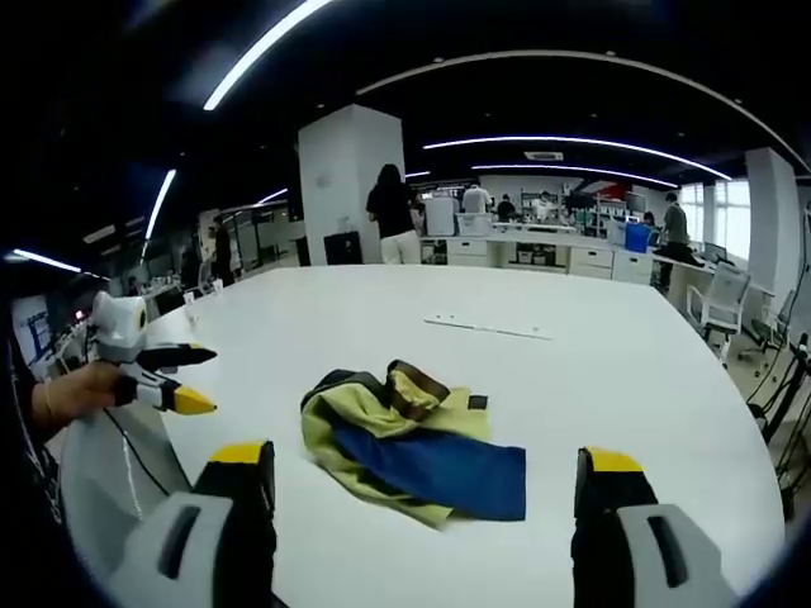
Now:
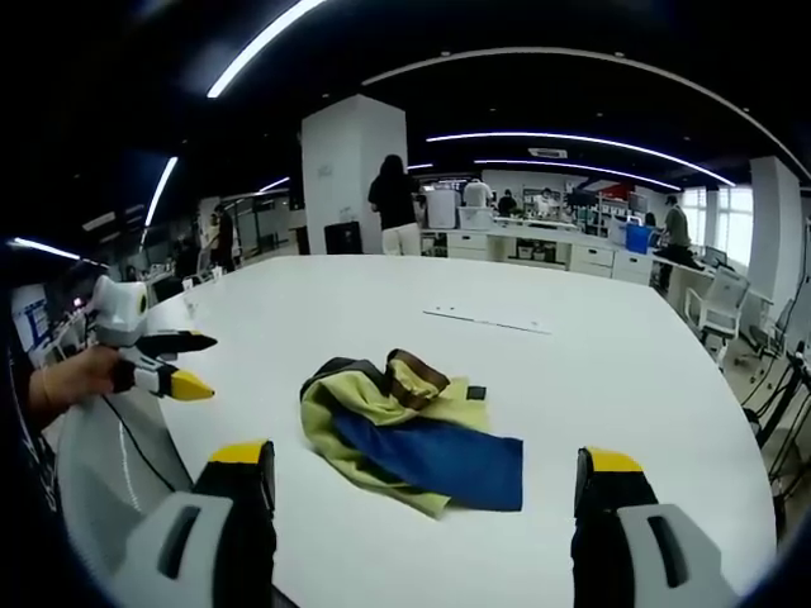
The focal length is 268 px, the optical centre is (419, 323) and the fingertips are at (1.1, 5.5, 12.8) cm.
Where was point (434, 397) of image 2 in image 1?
[434, 407]
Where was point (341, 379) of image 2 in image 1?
[341, 391]
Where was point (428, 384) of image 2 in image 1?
[429, 395]
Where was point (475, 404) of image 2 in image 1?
[477, 414]
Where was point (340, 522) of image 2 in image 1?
[342, 533]
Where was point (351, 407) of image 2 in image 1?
[352, 419]
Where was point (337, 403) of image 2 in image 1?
[337, 416]
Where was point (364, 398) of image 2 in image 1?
[364, 410]
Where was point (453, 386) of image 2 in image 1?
[453, 396]
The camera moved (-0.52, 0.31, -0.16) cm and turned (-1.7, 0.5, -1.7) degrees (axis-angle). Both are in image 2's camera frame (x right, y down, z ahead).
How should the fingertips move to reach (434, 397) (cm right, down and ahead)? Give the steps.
Same point in image 1: (434, 407)
Lens distortion: small
Without the rotation = (434, 407) rotated by (1.7, -0.5, 1.7) degrees = (429, 399)
Disparity in x = 429 - 434 = -5 px, too small to triangulate
Estimated depth ~ 30.8 cm
Right of the camera ~ 1.7 cm
Down from the camera ~ 8.7 cm
From the fingertips = (right, down, depth) - fingertips = (1.7, 8.7, 30.8) - (1.1, 5.5, 12.8) = (0.6, 3.2, 18.0) cm
Is that point where the fingertips would close? no
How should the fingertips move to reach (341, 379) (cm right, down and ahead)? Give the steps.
Same point in image 1: (341, 391)
Lens distortion: small
Without the rotation = (341, 391) rotated by (1.7, -0.5, 1.7) degrees = (337, 380)
Disparity in x = 337 - 341 = -4 px, too small to triangulate
Estimated depth ~ 29.0 cm
Right of the camera ~ -8.9 cm
Down from the camera ~ 6.3 cm
From the fingertips = (right, down, depth) - fingertips = (-8.9, 6.3, 29.0) - (1.1, 5.5, 12.8) = (-10.0, 0.8, 16.2) cm
Is that point where the fingertips would close? no
